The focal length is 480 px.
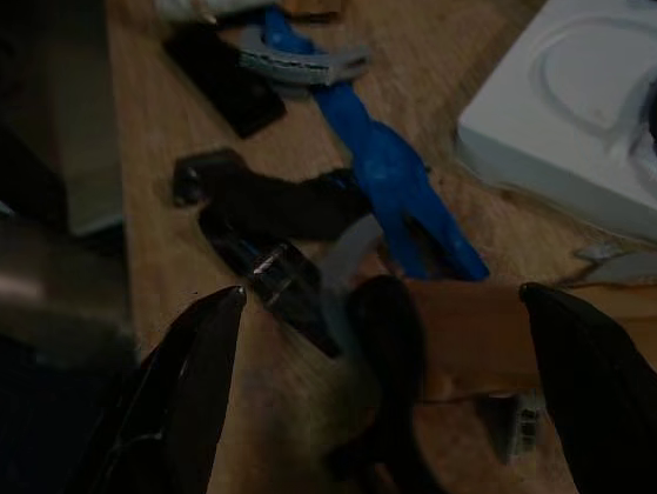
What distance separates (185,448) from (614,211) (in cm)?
15.0

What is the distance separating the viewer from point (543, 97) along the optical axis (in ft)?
0.558

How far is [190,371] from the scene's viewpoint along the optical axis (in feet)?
0.261

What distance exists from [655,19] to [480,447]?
17.5cm

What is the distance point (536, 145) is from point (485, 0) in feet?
0.371

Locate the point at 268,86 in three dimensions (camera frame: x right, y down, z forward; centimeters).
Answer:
(-2.7, -7.2, 21.4)

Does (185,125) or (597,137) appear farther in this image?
(185,125)

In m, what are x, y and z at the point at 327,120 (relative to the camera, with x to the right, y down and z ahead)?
(0.000, -0.055, 0.205)

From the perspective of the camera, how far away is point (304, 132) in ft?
0.665

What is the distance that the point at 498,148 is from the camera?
16.8 cm

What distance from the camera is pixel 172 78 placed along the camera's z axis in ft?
0.762

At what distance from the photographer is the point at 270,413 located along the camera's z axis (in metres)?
0.152

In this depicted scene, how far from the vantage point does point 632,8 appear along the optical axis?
0.608ft

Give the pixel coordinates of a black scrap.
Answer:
[383, 332]

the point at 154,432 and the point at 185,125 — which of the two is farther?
the point at 185,125

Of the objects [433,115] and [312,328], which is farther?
[433,115]

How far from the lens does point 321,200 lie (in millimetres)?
176

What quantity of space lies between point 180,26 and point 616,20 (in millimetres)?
201
